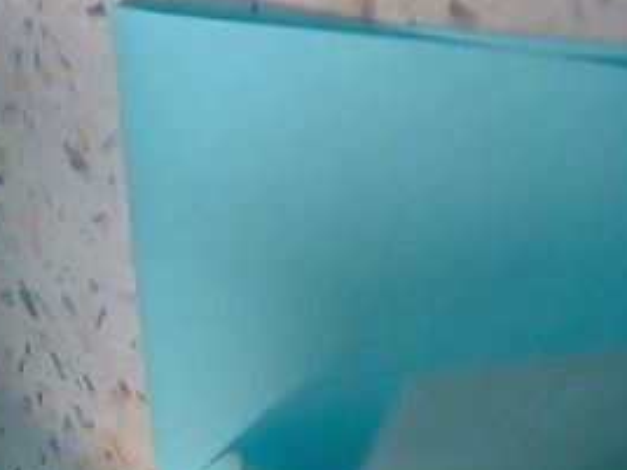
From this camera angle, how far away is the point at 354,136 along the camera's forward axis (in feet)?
0.23

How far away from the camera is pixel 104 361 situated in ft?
0.36

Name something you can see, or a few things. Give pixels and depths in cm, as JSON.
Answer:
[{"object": "paper", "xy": [501, 258], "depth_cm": 6.3}]

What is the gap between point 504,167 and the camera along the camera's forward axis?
61mm

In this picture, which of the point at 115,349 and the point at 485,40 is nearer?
the point at 485,40

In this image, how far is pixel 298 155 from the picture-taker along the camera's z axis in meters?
0.07

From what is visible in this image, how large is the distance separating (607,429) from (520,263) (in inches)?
0.49

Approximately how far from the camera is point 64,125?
0.329ft

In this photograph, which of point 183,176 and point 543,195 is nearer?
point 543,195

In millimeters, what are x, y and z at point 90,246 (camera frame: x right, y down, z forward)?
(-25, 1, 103)

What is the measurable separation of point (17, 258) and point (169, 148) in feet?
0.14

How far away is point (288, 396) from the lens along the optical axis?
83 millimetres

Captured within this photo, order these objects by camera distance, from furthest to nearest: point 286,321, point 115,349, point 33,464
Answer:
point 33,464
point 115,349
point 286,321

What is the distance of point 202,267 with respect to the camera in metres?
0.09

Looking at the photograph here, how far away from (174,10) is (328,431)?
40 mm

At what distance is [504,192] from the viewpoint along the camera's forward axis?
0.203 ft

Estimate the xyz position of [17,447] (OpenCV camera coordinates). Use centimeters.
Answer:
(-4.5, 3.2, 13.4)
